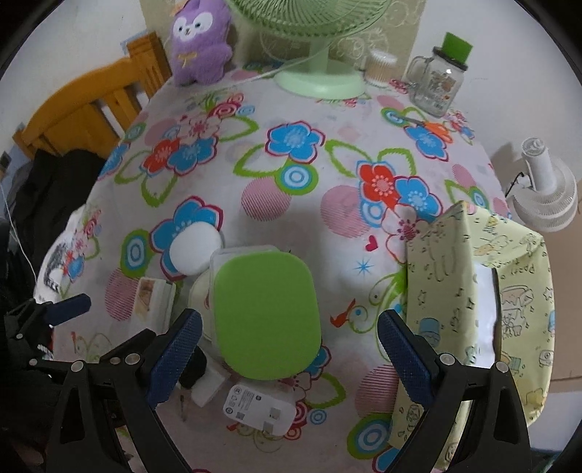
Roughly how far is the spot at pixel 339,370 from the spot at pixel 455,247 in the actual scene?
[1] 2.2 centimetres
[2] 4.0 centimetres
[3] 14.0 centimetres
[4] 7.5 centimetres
[3]

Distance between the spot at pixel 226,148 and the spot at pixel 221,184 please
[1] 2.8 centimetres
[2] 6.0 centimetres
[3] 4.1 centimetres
[2]

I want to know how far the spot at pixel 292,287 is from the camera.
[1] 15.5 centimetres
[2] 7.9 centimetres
[1]

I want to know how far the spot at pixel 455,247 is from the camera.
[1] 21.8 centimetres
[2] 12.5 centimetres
[2]

